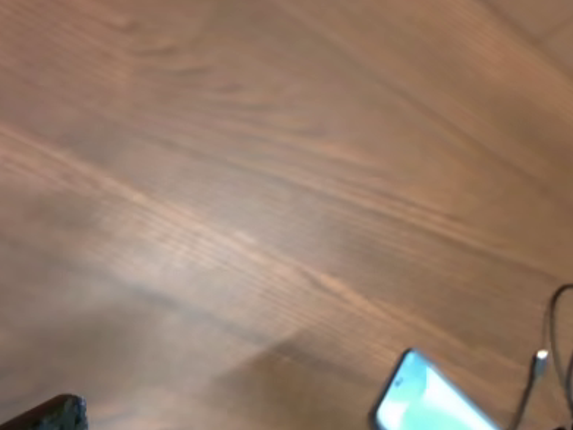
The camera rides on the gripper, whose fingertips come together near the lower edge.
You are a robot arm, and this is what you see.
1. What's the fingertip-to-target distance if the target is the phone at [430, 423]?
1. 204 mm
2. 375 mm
1
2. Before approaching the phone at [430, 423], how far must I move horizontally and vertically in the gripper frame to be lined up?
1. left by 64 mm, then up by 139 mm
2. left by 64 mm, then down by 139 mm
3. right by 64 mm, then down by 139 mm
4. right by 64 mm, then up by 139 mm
3
